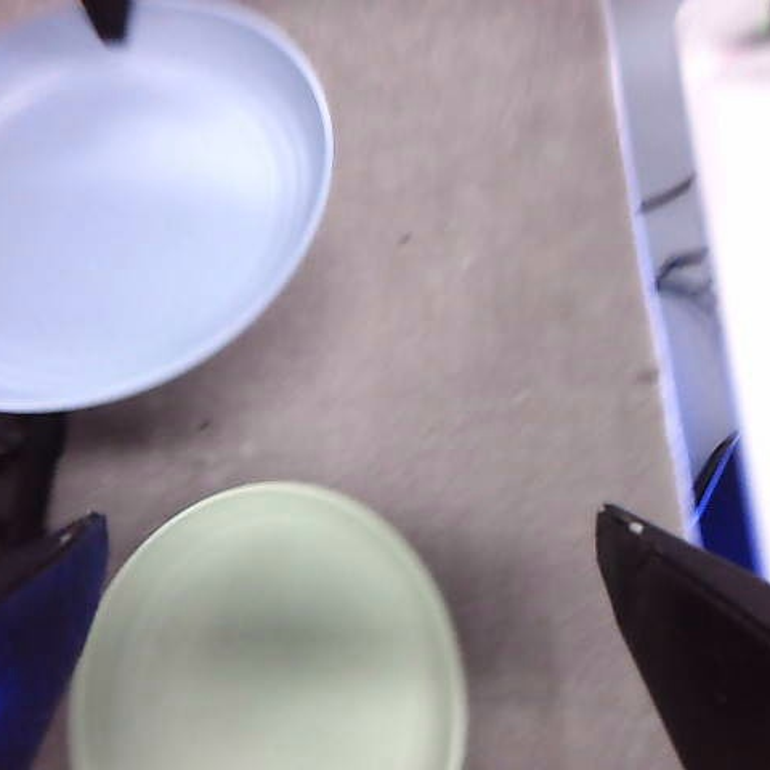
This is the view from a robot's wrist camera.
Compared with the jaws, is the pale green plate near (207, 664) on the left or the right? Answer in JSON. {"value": "left"}
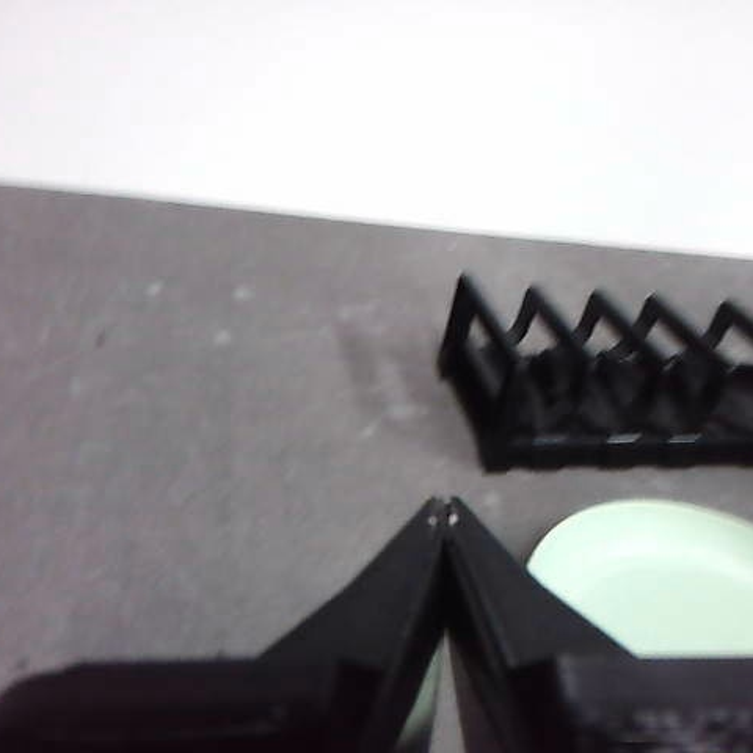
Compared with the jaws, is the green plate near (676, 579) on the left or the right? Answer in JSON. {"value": "right"}
